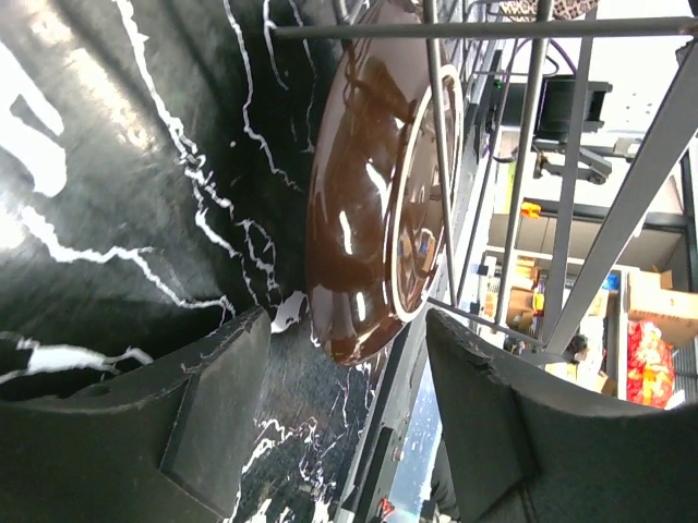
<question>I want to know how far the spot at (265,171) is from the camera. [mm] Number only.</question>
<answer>142</answer>
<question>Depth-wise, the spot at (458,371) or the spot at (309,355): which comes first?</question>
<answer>spot at (458,371)</answer>
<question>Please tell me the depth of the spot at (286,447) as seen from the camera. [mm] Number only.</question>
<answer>192</answer>
